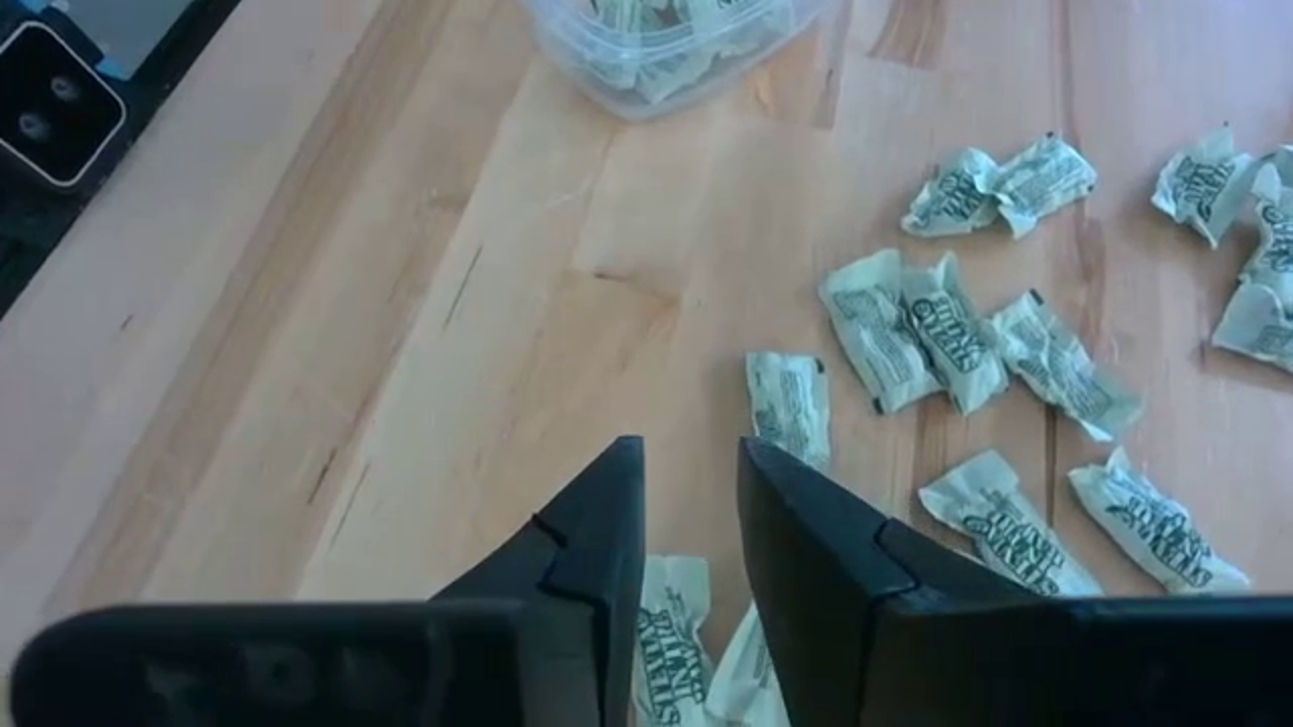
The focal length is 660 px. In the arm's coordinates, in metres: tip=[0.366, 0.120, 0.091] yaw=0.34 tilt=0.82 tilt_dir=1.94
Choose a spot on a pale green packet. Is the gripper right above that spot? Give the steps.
Pale green packet: pixel (954, 204)
Going straight down, the gripper lands at: (686, 568)
Offset right in the image ≈ 0.106 m
Offset up in the image ≈ 0.133 m
Image right, in the arm's axes = (cos(yaw), sin(yaw)) = (cos(0.34), sin(0.34)) = (0.943, 0.333)
Image up, in the arm's axes = (-sin(yaw), cos(yaw)) = (-0.333, 0.943)
Move = offset right · image right + offset up · image up = 0.106 · (0.943, 0.333) + 0.133 · (-0.333, 0.943) = (0.056, 0.161) m
Goal = tip + move = (0.366, 0.120) + (0.056, 0.161) = (0.422, 0.281) m
Distance to move = √(0.056² + 0.161²) = 0.170 m
Lined up (within 0.02 m)? 0.170 ≥ 0.02, so no
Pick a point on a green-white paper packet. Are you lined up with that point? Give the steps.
Green-white paper packet: pixel (1142, 517)
Going straight down, the gripper lands at: (686, 568)
Offset right in the image ≈ 0.142 m
Offset up in the image ≈ 0.014 m
Image right, in the arm's axes = (cos(yaw), sin(yaw)) = (cos(0.34), sin(0.34)) = (0.943, 0.333)
Image up, in the arm's axes = (-sin(yaw), cos(yaw)) = (-0.333, 0.943)
Move = offset right · image right + offset up · image up = 0.142 · (0.943, 0.333) + 0.014 · (-0.333, 0.943) = (0.129, 0.060) m
Goal = tip + move = (0.366, 0.120) + (0.129, 0.060) = (0.495, 0.180) m
Distance to move = √(0.129² + 0.060²) = 0.142 m
Lined up (within 0.02 m)? 0.142 ≥ 0.02, so no
